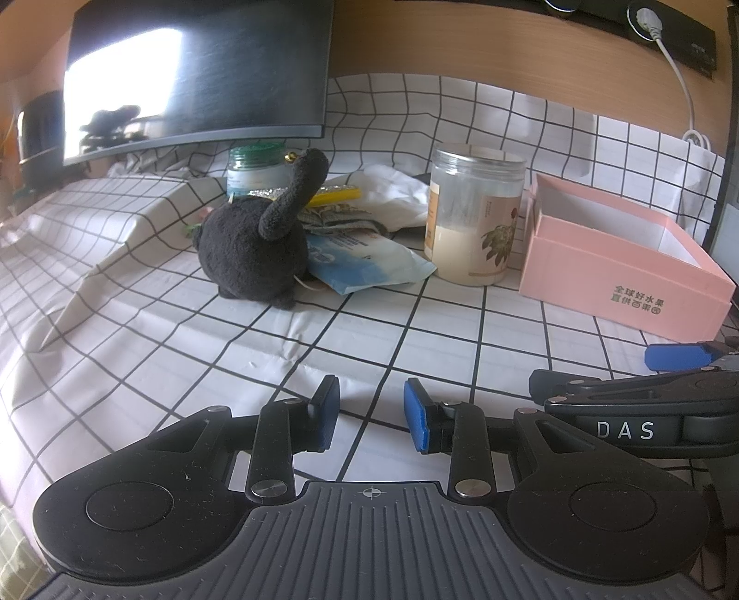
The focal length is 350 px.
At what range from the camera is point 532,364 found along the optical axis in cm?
18.5

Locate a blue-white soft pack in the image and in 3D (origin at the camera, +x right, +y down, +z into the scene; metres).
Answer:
(365,263), at (-0.004, -0.031, 0.254)

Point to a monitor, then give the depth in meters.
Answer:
[199,74], 0.354 meters

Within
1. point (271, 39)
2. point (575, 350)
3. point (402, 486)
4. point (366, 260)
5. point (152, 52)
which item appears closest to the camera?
point (402, 486)

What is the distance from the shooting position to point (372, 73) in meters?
0.383

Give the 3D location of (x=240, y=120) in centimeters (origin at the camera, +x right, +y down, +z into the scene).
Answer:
(-16.6, -23.6, 37.0)

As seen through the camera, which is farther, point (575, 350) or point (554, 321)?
point (554, 321)

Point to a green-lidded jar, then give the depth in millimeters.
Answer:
(257,169), 329 millimeters

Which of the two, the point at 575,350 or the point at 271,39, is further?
the point at 271,39

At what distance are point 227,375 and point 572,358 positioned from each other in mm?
205

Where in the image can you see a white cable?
[679,69]

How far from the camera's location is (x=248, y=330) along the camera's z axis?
202mm

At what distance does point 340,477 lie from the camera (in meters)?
0.126

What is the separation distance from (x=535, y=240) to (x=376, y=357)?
0.467 ft

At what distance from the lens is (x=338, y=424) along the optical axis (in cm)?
14.9

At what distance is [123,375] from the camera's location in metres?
0.158

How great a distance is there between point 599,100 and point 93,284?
0.615m

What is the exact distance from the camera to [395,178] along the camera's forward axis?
1.239 ft

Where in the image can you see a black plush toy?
[259, 240]

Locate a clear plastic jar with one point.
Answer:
(476,213)

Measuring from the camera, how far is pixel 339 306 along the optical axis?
228mm

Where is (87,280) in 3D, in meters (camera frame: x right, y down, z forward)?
(-0.250, -0.022, 0.225)

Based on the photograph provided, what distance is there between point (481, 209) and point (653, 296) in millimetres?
154
